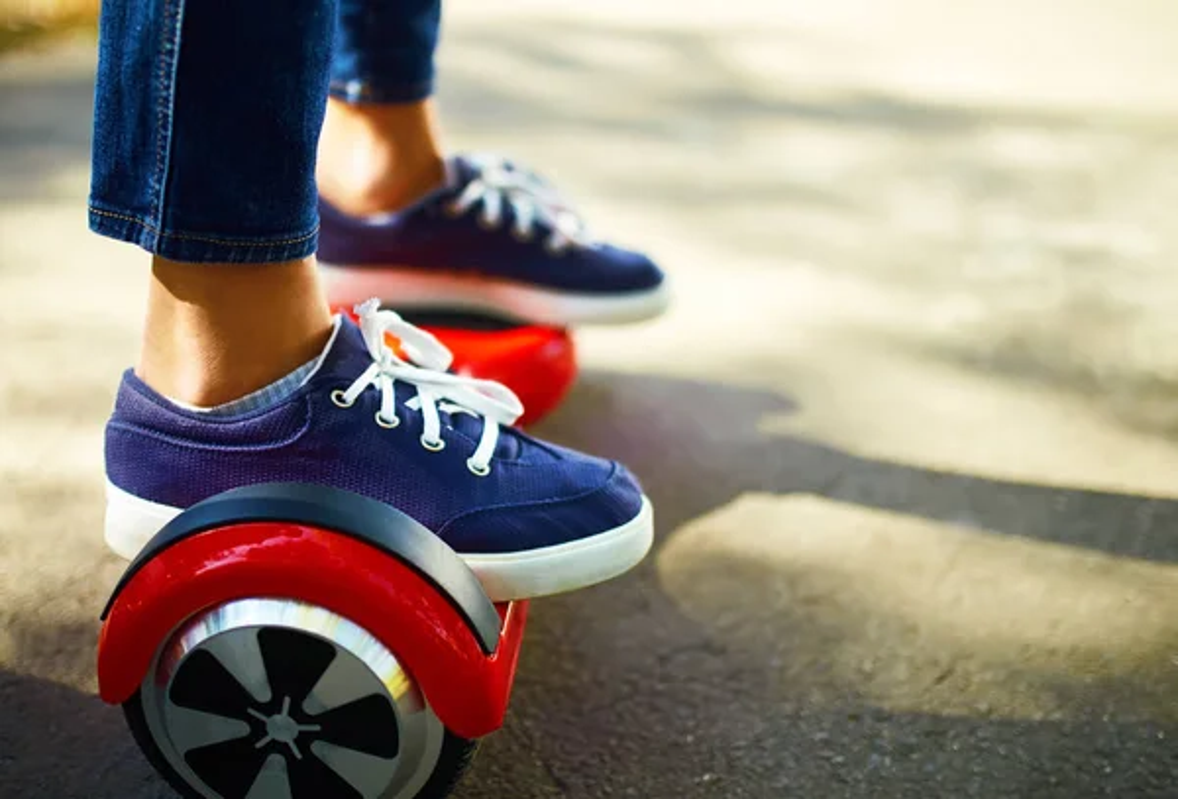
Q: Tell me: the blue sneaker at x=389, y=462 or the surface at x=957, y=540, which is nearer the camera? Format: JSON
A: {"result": "blue sneaker at x=389, y=462"}
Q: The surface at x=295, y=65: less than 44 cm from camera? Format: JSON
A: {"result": false}
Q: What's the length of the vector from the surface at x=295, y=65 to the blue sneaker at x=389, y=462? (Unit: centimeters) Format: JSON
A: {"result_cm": 19.0}
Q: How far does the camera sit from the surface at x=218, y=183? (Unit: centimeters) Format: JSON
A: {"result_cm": 86.0}
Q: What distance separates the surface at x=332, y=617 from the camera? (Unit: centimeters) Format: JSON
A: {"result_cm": 85.1}
